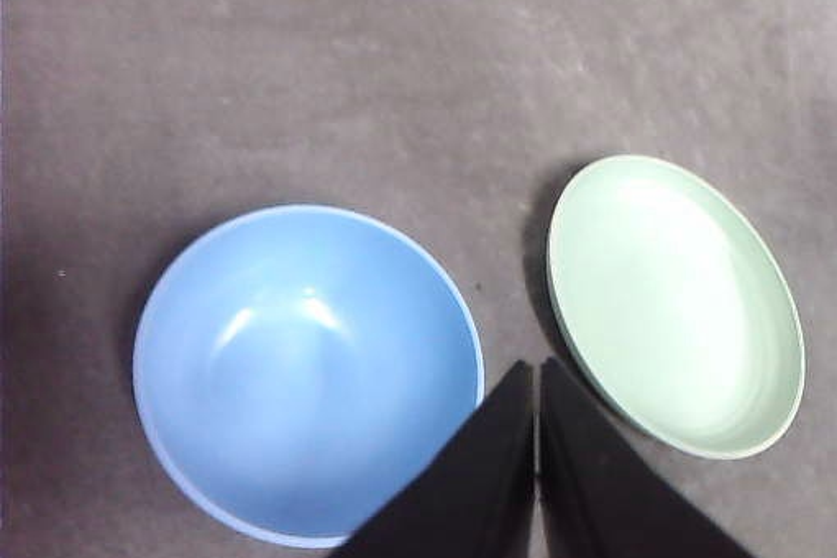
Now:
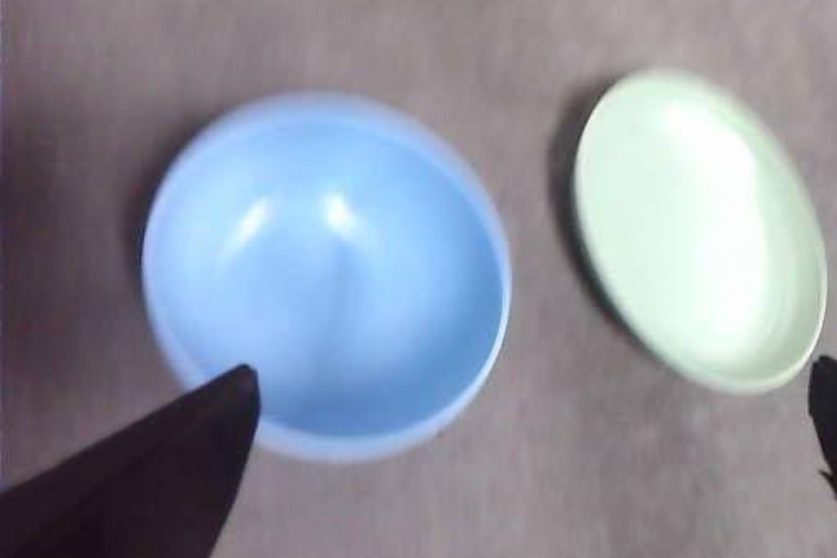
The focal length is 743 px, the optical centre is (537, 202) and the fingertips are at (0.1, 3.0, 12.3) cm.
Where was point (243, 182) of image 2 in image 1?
[229, 287]
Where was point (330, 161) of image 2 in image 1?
[311, 260]
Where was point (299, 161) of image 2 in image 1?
[282, 263]
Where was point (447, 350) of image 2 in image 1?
[425, 439]
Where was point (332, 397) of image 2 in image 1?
[314, 494]
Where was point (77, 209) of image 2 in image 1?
[75, 325]
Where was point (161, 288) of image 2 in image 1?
[149, 396]
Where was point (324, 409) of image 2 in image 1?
[306, 506]
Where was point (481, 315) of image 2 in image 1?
[456, 404]
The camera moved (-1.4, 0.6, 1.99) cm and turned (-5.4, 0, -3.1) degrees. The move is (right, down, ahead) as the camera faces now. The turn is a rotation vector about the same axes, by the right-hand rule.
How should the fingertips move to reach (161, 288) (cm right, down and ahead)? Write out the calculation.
Same point in image 1: (149, 396)
Lens distortion: small, but the shift is too small to rely on once the turn is undone
Depth by eye ≈ 25.5 cm
Right of the camera = (x - centre x) * depth / focal length = (161 - 537) * 25.5 / 743 = -12.9 cm
Down from the camera = (y - centre y) * depth / focal length = (288 - 202) * 25.5 / 743 = 3.0 cm
From the fingertips = (right, down, depth) - fingertips = (-12.9, 3.0, 25.5) - (0.1, 3.0, 12.3) = (-13.0, 0.0, 13.2) cm
If I closed now, would that point be between the fingertips? no
